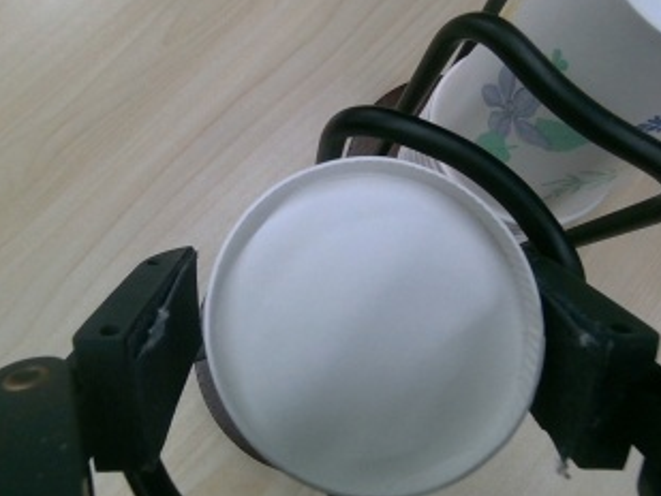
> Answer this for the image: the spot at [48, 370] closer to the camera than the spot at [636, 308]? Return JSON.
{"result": true}
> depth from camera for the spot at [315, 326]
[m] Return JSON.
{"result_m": 0.075}
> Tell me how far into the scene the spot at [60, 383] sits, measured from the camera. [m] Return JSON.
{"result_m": 0.062}
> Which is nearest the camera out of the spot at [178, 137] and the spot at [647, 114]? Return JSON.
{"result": "spot at [647, 114]"}
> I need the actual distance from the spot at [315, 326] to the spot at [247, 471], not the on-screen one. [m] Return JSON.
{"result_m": 0.151}
